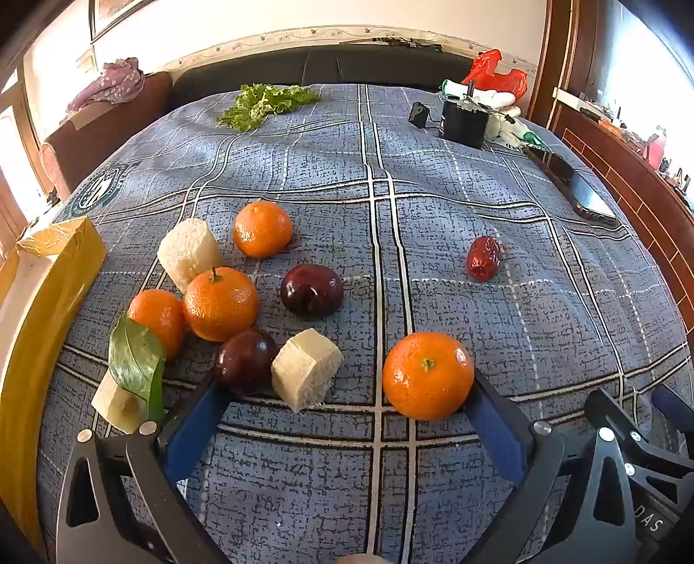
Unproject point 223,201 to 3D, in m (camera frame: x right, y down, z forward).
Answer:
(-0.095, -0.070, 0.184)

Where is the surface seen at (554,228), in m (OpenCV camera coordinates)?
(0.175, -0.053, 0.169)

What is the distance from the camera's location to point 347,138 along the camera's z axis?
0.25m

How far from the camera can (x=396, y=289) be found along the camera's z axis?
14.0 cm

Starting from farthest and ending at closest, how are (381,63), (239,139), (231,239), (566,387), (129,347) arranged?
(381,63) → (239,139) → (231,239) → (566,387) → (129,347)

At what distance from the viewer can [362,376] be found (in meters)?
0.11

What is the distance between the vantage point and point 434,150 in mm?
219

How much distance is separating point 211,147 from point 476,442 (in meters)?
0.35

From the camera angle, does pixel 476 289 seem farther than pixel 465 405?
Yes

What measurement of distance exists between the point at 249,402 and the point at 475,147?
32.9 centimetres

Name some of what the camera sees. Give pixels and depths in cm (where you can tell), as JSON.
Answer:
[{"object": "blue plaid cloth", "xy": [434, 217], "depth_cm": 16.9}, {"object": "black box", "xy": [464, 122], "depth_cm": 23.3}, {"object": "red date", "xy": [482, 258], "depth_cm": 13.9}, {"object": "orange", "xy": [427, 375], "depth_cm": 8.6}, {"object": "dark plum", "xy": [245, 358], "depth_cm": 9.3}, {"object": "yellow box", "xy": [44, 304]}]

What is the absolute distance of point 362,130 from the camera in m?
0.26

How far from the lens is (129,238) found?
0.562ft

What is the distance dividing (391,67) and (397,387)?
143.2 cm

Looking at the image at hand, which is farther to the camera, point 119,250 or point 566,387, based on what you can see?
point 119,250

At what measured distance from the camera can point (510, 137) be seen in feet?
0.88

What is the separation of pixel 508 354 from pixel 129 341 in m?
0.18

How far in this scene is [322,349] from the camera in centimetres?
9.6
